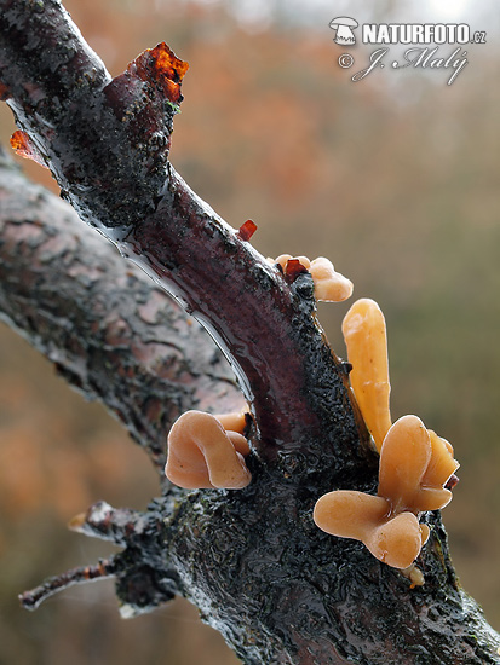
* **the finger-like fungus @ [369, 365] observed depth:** 0.106 meters.
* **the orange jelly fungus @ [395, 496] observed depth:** 0.099 meters.
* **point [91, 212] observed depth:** 0.089 meters.
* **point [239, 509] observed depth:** 0.105 meters.
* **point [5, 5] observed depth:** 0.080 meters.
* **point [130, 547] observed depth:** 0.123 meters.
